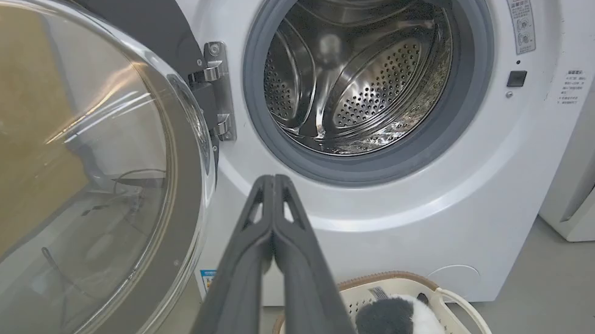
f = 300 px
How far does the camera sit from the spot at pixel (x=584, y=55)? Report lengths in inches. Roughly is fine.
Around 15 in.

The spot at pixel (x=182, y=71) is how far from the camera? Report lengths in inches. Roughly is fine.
Approximately 13 in.

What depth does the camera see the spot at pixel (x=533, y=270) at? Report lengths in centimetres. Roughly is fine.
I'd estimate 73 cm.

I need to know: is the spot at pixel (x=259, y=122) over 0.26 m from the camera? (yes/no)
yes

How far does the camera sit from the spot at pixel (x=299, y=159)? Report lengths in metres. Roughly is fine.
It's about 0.47 m away.

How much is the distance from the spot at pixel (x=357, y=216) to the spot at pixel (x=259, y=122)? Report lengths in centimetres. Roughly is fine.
I get 24 cm.

